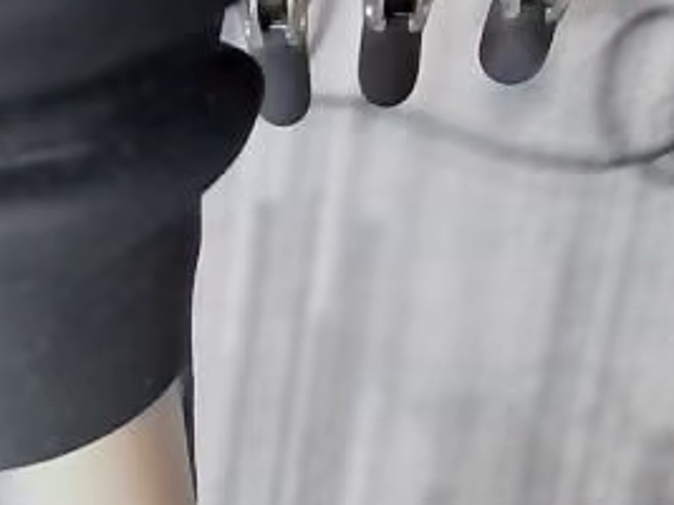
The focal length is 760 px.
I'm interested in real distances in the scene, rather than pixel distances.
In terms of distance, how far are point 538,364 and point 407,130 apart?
0.216 meters

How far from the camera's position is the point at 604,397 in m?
0.616

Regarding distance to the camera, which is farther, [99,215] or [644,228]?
[644,228]

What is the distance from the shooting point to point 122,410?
71mm

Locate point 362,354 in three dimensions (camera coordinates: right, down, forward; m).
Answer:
(0.021, 0.088, 0.681)

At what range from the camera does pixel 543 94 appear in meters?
0.584

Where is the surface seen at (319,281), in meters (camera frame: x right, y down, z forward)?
(-0.017, 0.025, 0.682)

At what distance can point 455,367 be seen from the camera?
653 mm

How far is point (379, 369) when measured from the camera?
67.9cm

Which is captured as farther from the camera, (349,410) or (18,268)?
(349,410)

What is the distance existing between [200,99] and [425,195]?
57.9 centimetres

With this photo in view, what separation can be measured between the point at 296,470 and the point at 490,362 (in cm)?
21.6

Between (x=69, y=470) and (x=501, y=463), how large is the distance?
0.625 meters

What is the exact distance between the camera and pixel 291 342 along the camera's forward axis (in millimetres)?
705

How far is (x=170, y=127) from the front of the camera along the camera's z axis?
0.195 ft

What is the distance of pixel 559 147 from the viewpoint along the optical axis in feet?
1.931

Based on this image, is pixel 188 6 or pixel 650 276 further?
pixel 650 276

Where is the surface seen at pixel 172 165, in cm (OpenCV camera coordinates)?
(-1.3, -0.7, 6.1)

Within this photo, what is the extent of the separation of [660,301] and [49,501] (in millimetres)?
581

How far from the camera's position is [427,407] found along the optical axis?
26.38 inches

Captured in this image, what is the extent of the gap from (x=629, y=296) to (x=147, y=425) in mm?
573
